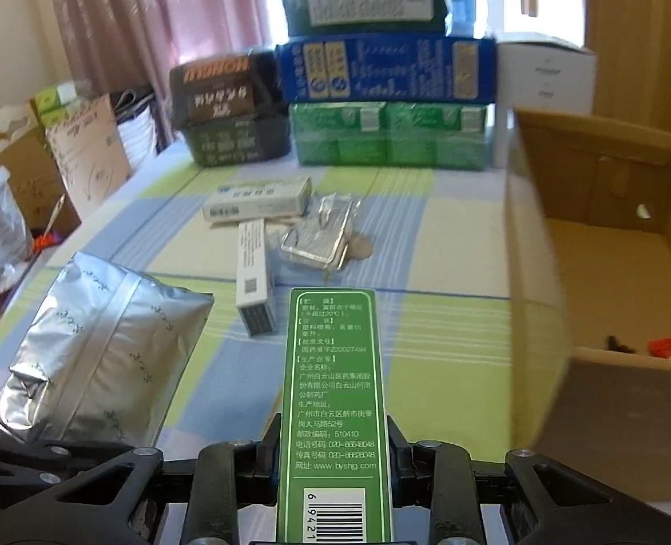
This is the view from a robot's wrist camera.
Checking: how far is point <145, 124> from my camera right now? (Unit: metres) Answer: 1.467 metres.
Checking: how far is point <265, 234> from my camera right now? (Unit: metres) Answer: 0.406 metres.
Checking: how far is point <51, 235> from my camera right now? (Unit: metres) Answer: 1.031 metres.
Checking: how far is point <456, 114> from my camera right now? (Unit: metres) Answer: 0.503 metres.
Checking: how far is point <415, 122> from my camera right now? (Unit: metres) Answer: 0.522 metres.
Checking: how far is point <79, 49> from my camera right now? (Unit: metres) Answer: 1.513 metres.
